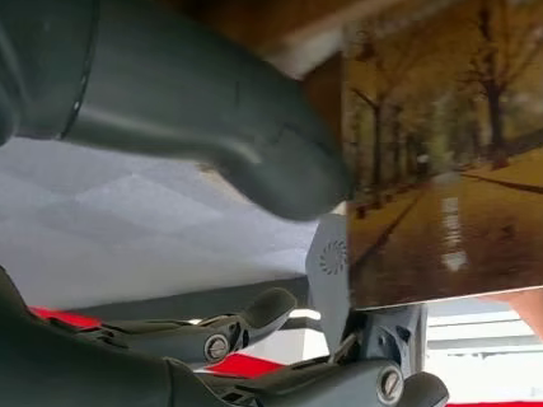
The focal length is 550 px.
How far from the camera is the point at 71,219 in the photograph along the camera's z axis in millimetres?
2834

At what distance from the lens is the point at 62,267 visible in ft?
12.120

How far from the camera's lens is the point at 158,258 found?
328.2cm

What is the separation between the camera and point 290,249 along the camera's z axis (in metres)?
2.876

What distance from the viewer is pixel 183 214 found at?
2.601 metres

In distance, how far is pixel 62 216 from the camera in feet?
9.169

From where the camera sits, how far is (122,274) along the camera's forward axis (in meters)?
3.678

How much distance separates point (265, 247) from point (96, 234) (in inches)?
35.15

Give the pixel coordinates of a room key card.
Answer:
[474, 130]

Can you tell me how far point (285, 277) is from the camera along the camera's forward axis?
11.048ft

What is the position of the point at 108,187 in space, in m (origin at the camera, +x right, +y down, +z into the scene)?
(-0.668, -0.060, 2.412)

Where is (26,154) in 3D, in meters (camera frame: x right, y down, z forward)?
(-0.907, -0.177, 2.211)
